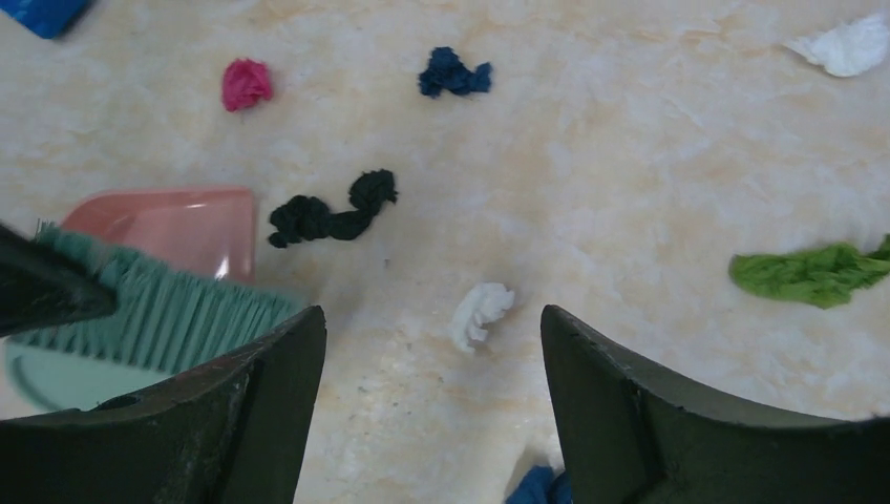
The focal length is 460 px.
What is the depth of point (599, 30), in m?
0.318
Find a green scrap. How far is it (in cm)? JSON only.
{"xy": [808, 273], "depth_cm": 26.5}
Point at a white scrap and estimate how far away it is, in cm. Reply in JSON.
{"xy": [481, 311], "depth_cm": 27.3}
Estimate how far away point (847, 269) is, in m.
0.259
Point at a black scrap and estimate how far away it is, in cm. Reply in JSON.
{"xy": [331, 215], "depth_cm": 30.2}
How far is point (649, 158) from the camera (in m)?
0.297
